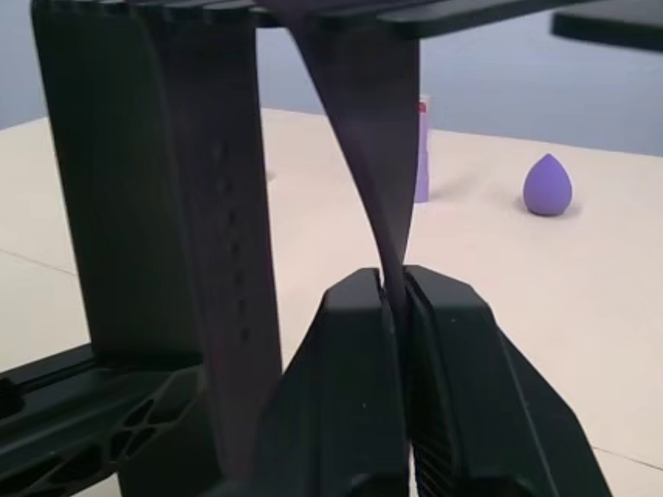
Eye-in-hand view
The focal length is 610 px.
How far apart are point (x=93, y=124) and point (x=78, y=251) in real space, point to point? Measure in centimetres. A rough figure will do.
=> 3 cm
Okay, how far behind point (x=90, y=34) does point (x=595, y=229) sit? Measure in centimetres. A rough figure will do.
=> 30 cm
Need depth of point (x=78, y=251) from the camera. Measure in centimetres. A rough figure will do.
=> 14 cm
